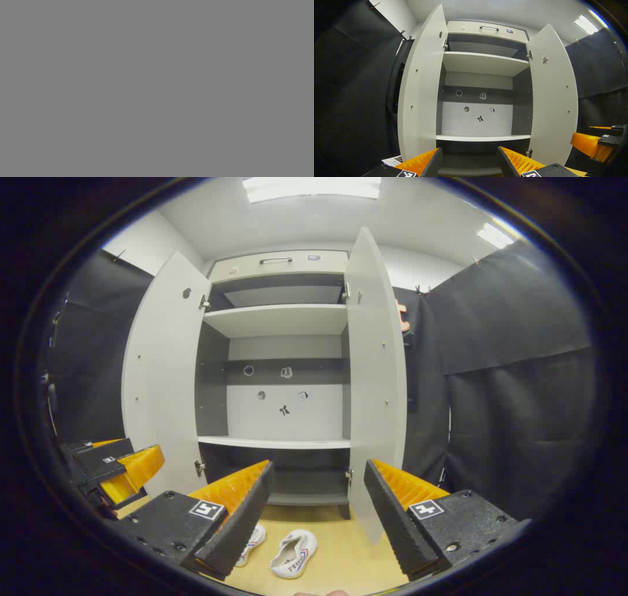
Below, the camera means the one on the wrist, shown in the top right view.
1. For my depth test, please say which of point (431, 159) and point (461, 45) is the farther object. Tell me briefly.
Point (461, 45) is more distant.
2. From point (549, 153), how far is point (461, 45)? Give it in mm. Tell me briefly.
Close to 808 mm.
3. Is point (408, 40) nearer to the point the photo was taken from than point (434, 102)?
No.
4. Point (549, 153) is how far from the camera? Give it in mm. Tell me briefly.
Roughly 271 mm.
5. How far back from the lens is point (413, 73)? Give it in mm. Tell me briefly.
Roughly 225 mm from the viewpoint.
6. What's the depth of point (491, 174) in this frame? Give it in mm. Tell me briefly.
I'd say 343 mm.
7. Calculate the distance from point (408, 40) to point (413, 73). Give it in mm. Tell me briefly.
Approximately 1117 mm.
